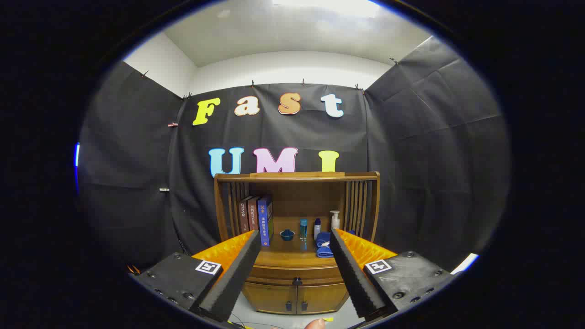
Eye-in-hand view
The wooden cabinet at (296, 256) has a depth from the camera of 53.3 cm.
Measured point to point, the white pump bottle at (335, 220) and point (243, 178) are 50.5 cm apart.
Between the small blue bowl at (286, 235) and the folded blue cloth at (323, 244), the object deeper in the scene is the small blue bowl.
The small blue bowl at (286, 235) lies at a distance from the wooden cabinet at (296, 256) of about 16.9 cm.
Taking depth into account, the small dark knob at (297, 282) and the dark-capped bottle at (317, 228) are 33.5 cm apart.
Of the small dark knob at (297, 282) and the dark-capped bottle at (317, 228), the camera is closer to the small dark knob.
